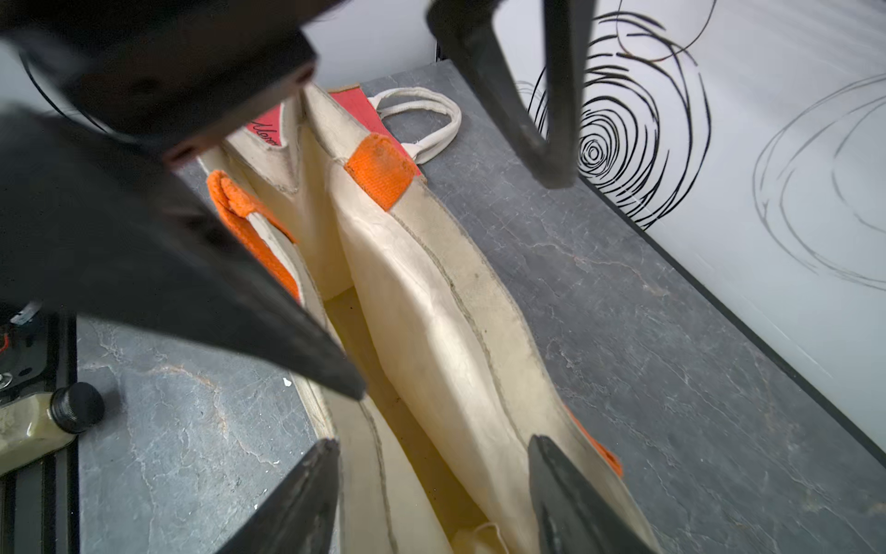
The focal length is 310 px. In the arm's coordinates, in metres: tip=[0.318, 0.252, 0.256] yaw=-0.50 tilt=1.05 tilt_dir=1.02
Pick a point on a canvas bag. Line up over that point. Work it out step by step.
Canvas bag: pixel (386, 268)
Spot straight below the gripper: (409, 482)
Error right in the picture ≈ -0.026 m
Error up in the picture ≈ 0.092 m
Picture right, in the arm's axes = (cos(yaw), sin(yaw)) = (cos(-0.50), sin(-0.50)) = (0.878, -0.479)
Picture up, in the arm's axes = (-sin(yaw), cos(yaw)) = (0.479, 0.878)
Move = error right × picture right + error up × picture up = -0.026 × (0.878, -0.479) + 0.092 × (0.479, 0.878) = (0.021, 0.093) m
Target = tip + move = (0.318, 0.252) + (0.021, 0.093) = (0.339, 0.345) m
Distance to move = √(0.021² + 0.093²) = 0.095 m
Already lined up (within 0.02 m)? 0.095 ≥ 0.02, so no
